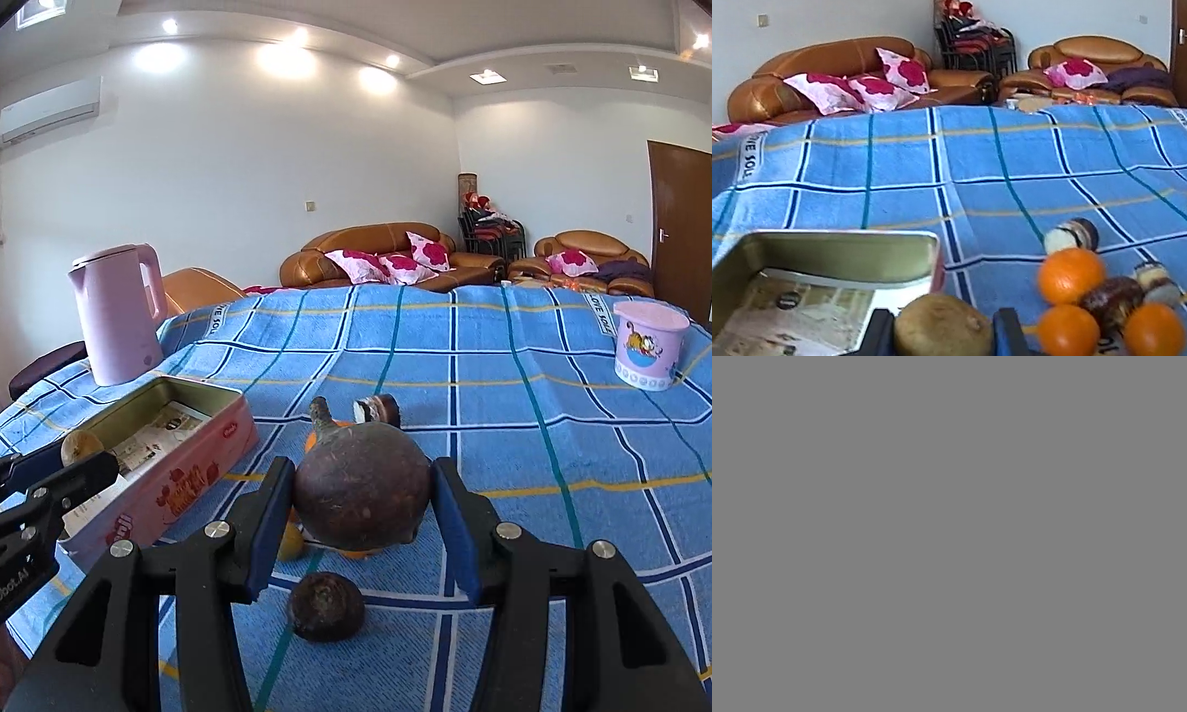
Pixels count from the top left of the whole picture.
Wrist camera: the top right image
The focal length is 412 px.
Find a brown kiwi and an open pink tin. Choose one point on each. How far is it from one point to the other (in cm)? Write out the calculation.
Brown kiwi: pixel (943, 336), depth ≈ 10.4 cm
Open pink tin: pixel (768, 255), depth ≈ 29.5 cm
Gap in the image plane ≈ 13.5 cm
Depth gap = 29.5 - 10.4 = 19.1 cm
Total distance = √(gap in the image plane² + depth gap²) = √(13.5² + 19.1²) = 23.4 cm
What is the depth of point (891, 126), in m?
0.50
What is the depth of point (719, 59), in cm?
218.6
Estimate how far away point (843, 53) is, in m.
2.83
